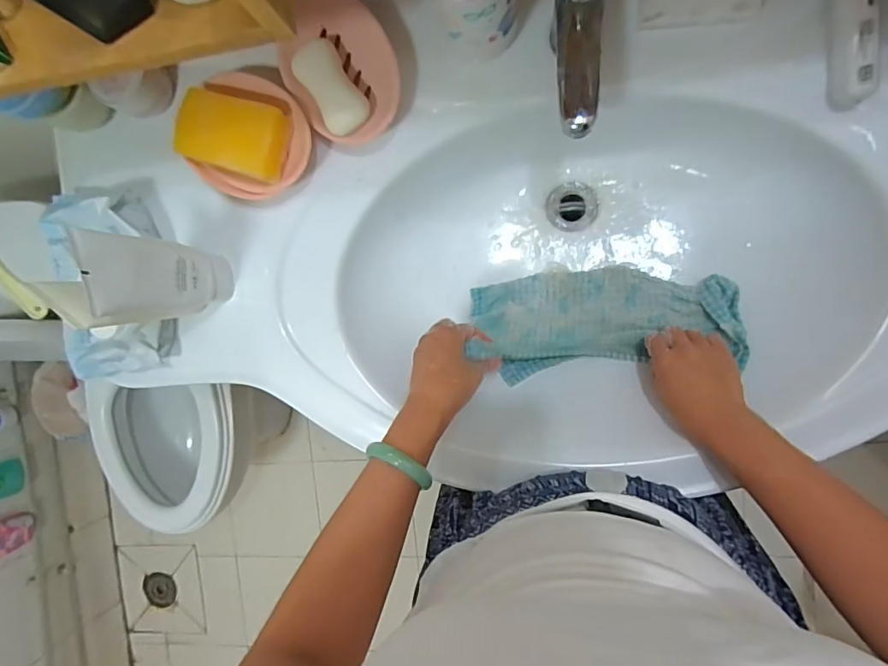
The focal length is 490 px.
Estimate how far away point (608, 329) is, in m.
0.50
